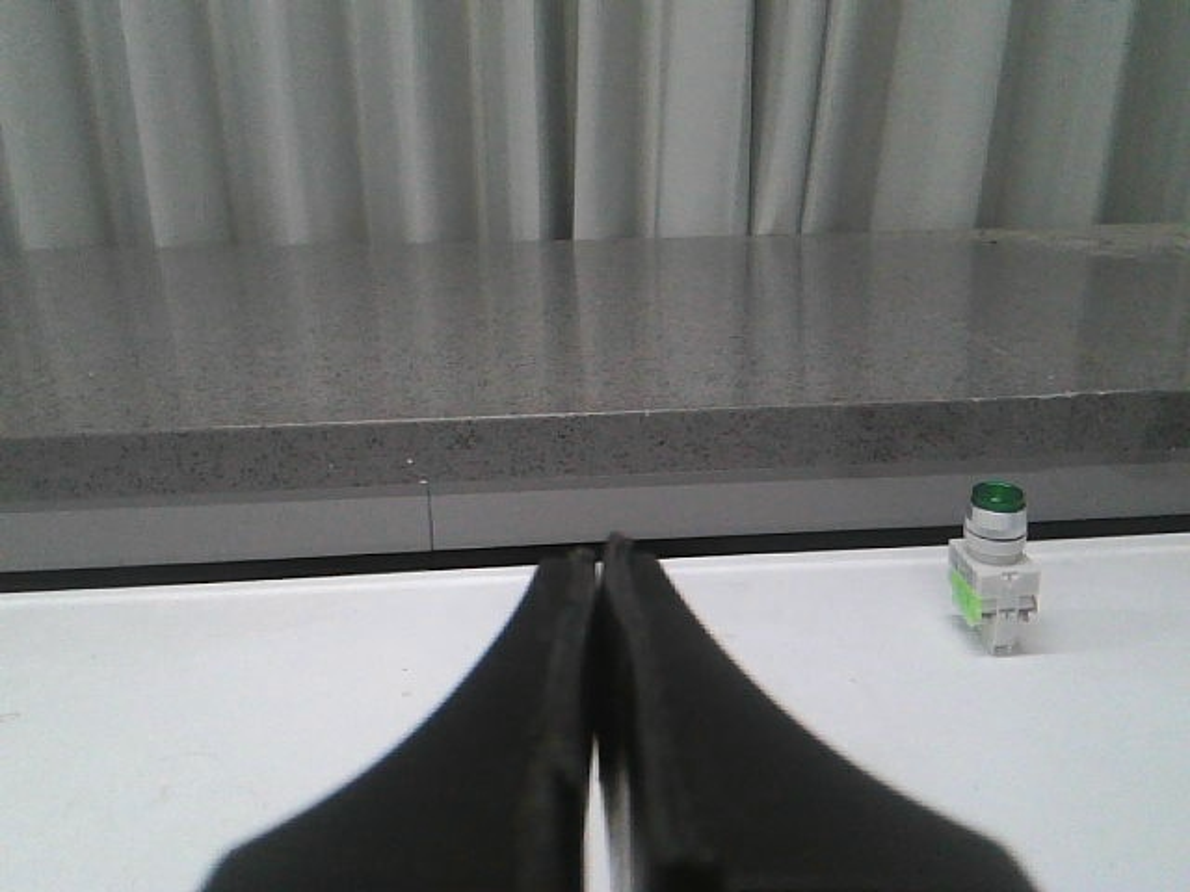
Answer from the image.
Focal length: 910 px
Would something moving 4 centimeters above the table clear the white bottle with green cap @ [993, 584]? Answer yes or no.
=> No
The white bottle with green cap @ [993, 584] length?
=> About 8.4 centimeters
